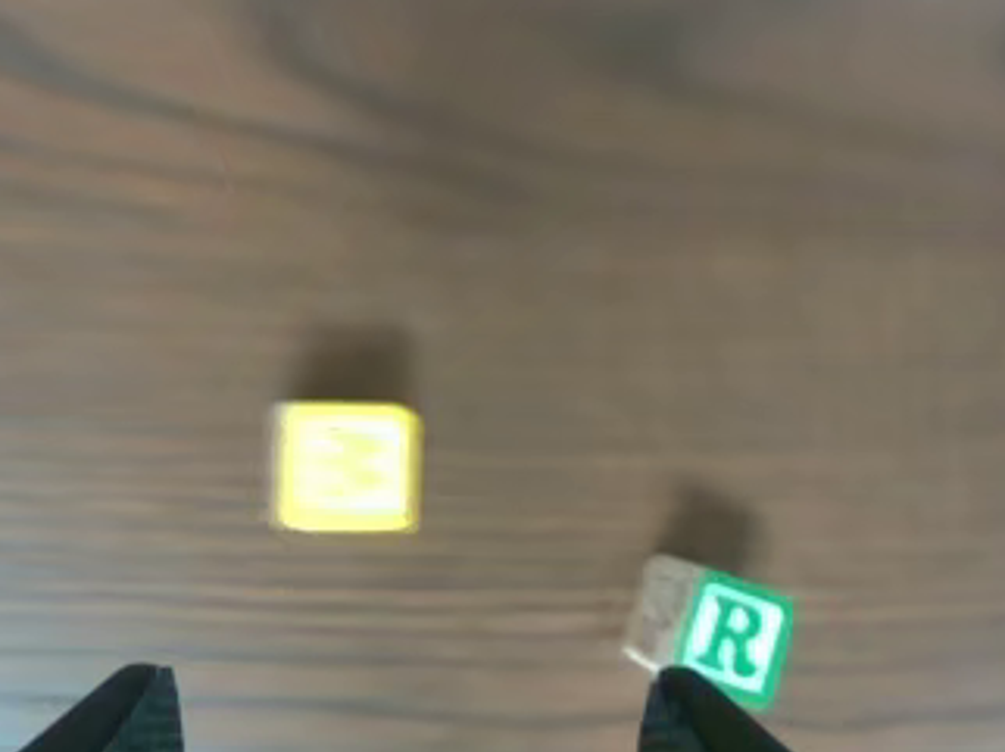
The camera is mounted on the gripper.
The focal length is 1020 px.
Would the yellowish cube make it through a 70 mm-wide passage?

yes

